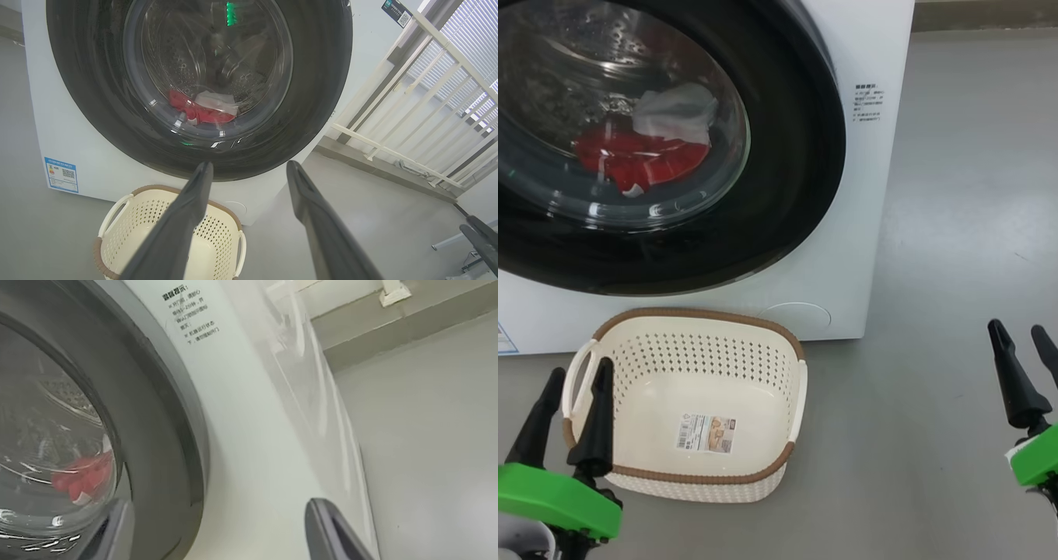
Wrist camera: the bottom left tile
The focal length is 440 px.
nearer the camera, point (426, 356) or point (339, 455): point (339, 455)
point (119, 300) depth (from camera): 313 millimeters
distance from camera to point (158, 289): 333 millimeters
